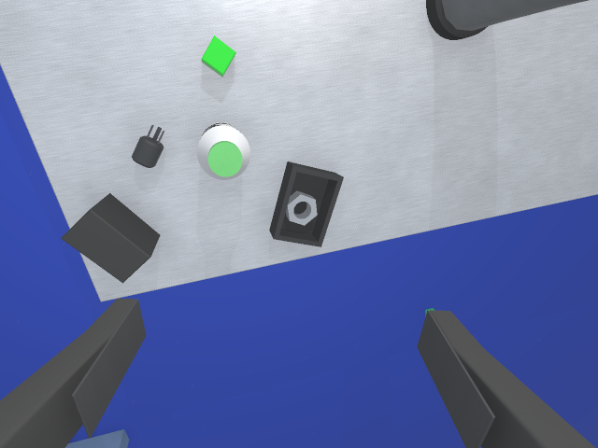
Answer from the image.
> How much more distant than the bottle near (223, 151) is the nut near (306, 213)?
The nut near (306, 213) sits 16.6 centimeters further back.
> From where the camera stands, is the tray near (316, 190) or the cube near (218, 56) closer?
The cube is closer to the camera.
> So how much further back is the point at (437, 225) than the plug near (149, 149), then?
The point at (437, 225) is farther by 17.9 centimeters.
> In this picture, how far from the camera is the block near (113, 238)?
That's 31.7 centimeters.
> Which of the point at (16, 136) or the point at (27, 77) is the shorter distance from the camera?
Going with the point at (27, 77).
